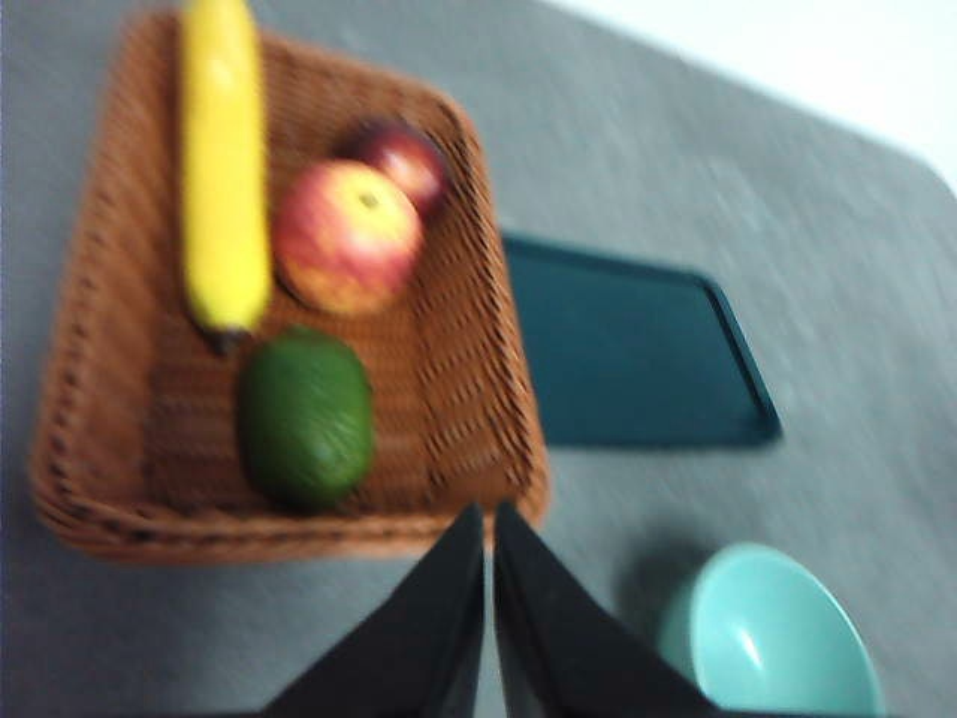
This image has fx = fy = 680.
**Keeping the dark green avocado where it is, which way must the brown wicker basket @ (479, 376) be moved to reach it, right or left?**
left

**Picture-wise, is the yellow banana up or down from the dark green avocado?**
up

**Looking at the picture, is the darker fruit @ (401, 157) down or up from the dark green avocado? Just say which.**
up

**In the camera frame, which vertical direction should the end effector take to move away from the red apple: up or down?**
down

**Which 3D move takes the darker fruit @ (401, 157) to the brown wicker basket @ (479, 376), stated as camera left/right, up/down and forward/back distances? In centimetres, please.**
right by 4.1 centimetres, down by 11.5 centimetres, back by 1.3 centimetres

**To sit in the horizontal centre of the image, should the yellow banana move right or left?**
right

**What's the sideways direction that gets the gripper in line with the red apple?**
left

